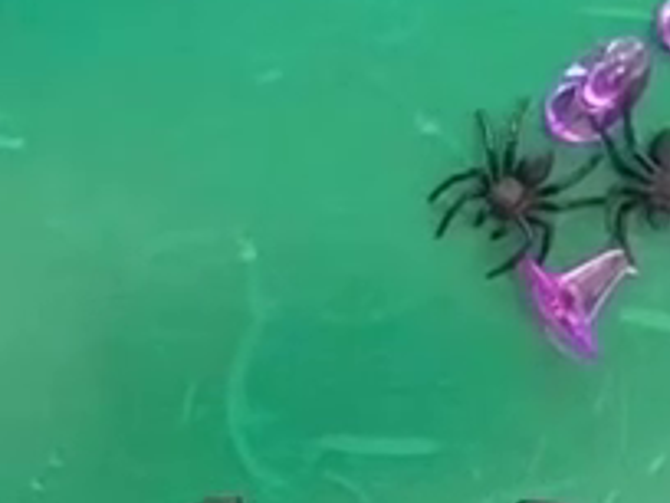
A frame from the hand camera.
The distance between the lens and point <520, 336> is 21.4 cm.
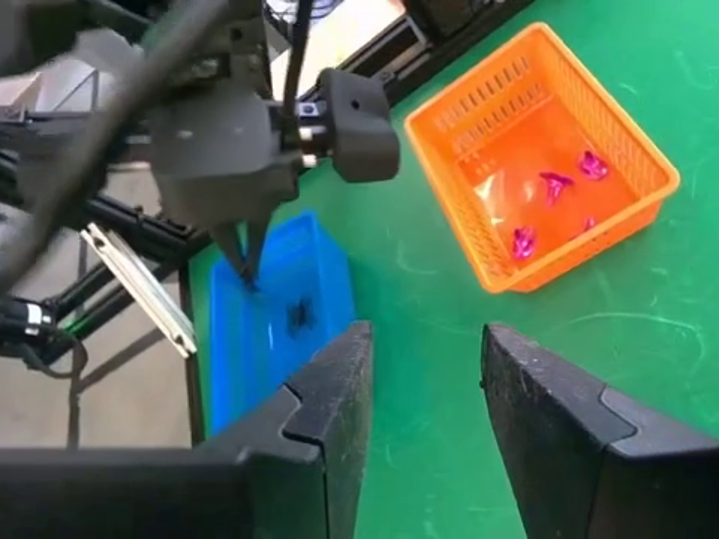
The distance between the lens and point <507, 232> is 32.9 cm.
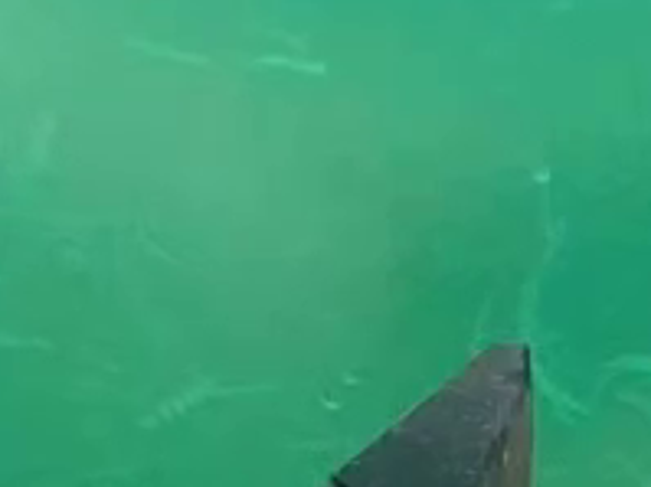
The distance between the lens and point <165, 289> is 23.7 cm.
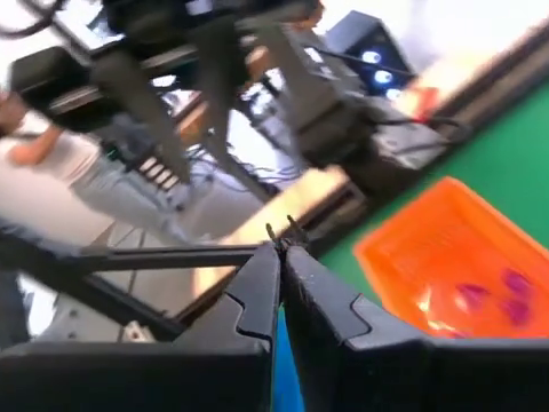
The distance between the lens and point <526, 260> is 28.0 cm.
